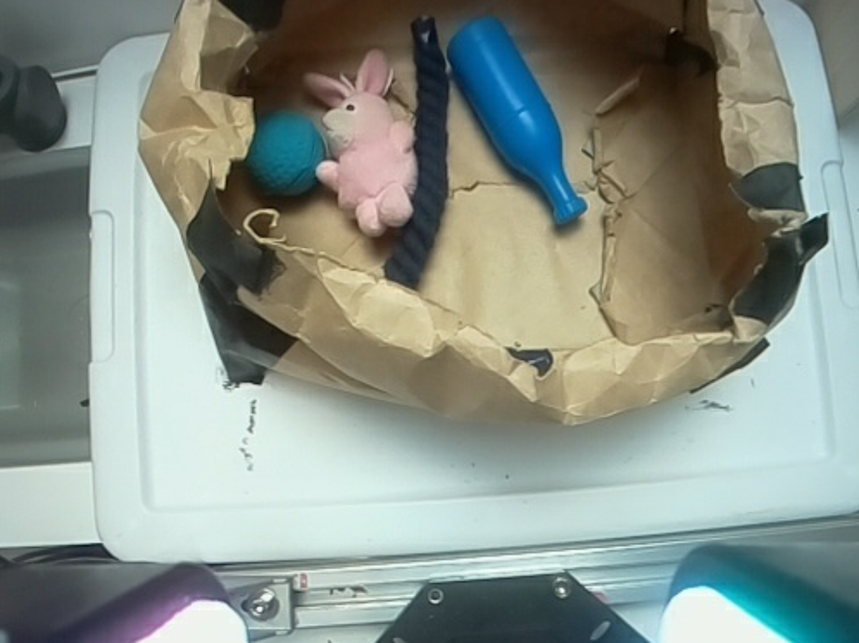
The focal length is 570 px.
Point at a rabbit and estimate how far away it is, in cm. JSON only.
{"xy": [366, 143], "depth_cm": 26.7}
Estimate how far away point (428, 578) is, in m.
0.297
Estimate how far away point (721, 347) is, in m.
0.206
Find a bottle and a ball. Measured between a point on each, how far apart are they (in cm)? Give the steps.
Bottle: pixel (514, 112), depth ≈ 27.7 cm
Ball: pixel (285, 152), depth ≈ 26.7 cm
Gap in the image plane ≈ 11.3 cm
Depth gap = 27.7 - 26.7 = 1.0 cm
Distance = √(gap in the image plane² + depth gap²) = √(11.3² + 1.0²) = 11.3 cm
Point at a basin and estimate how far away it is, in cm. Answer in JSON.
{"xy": [16, 321], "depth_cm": 31.9}
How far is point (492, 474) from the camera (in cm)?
29.5
